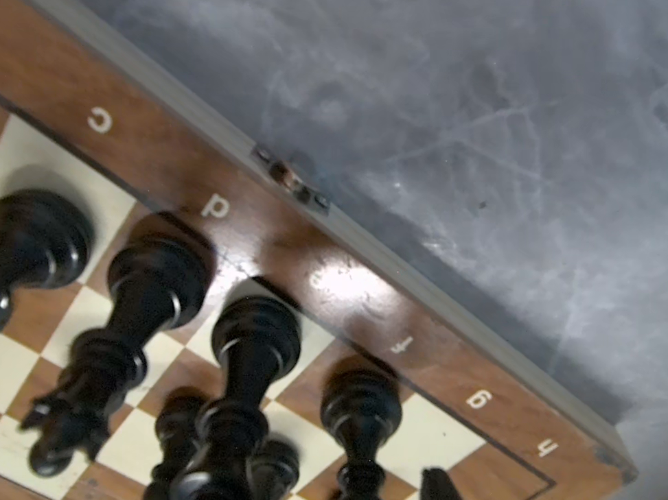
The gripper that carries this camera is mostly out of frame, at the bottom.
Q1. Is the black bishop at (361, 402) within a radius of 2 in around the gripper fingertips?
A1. Yes

